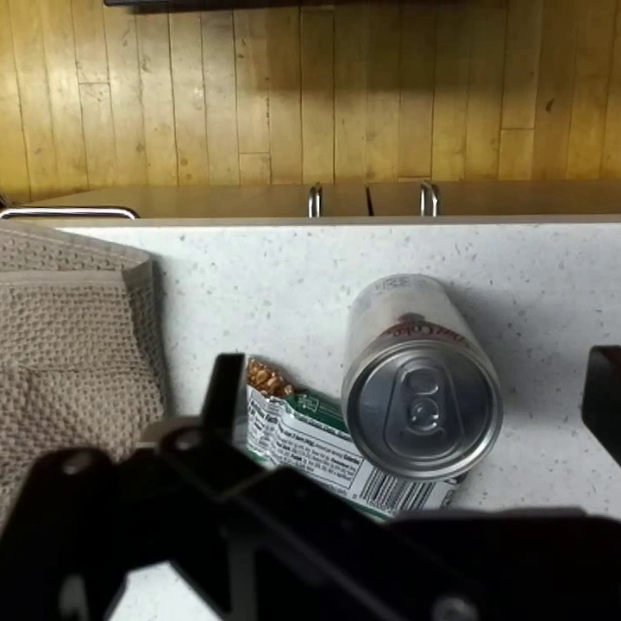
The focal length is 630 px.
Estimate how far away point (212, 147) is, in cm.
122.3
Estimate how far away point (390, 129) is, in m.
1.158
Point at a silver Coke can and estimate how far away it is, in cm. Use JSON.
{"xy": [420, 382], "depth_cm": 22.3}
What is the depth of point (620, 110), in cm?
107.9
